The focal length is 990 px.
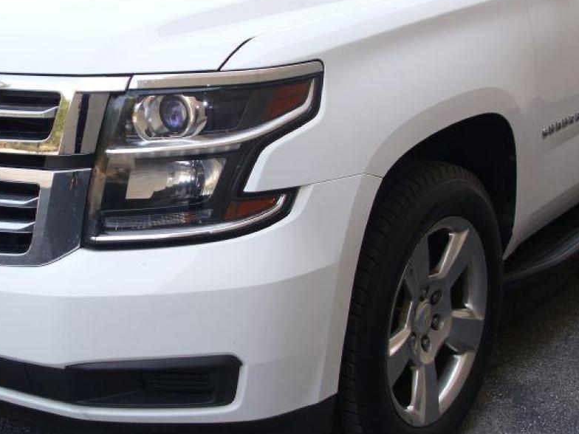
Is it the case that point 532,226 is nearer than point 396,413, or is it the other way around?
point 396,413

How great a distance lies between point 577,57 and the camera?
10.7 ft

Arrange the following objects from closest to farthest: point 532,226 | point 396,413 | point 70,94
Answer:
point 70,94 → point 396,413 → point 532,226

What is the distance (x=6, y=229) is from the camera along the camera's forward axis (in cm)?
212

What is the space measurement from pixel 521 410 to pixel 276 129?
1519 mm

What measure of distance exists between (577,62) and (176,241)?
178 centimetres

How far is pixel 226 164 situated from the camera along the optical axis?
208cm

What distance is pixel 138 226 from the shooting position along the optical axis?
2.09 metres

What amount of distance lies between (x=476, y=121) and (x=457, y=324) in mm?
584

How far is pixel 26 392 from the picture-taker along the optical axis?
2.20 meters

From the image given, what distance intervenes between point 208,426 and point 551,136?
1590 mm

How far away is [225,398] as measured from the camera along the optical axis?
7.13 feet

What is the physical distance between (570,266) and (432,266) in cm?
199

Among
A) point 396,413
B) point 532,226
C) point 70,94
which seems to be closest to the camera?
point 70,94

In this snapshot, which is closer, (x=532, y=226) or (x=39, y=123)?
(x=39, y=123)

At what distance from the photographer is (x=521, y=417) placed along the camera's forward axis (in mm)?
3114

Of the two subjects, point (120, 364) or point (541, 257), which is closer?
point (120, 364)

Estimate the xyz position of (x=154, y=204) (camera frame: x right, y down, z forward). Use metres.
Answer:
(-0.28, -0.03, 2.08)

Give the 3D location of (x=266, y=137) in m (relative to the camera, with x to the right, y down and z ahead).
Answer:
(-0.05, -0.17, 2.10)

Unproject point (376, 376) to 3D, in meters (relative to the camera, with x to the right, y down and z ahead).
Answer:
(0.21, 0.39, 2.43)

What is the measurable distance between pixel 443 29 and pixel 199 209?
3.08ft

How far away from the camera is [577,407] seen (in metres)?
3.18

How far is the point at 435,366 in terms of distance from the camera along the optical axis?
2.82 m
